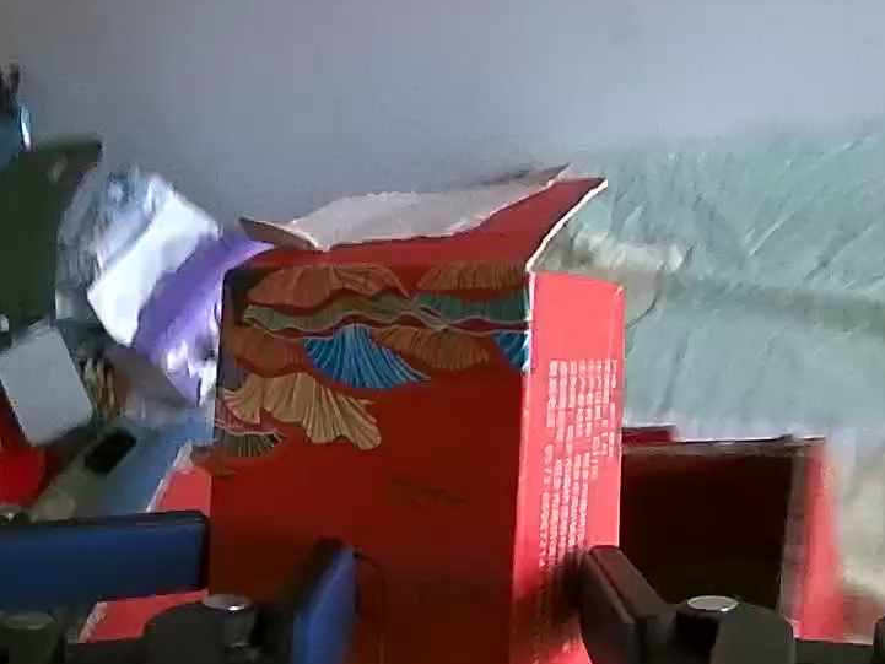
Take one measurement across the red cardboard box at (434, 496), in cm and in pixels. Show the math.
Real span ~ 7.1 cm
Edges: (212, 496), (618, 496)
Span in pixels = 618 - 212 = 406 px
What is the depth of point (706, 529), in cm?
31.8
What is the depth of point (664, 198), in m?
0.64
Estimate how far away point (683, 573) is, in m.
0.34
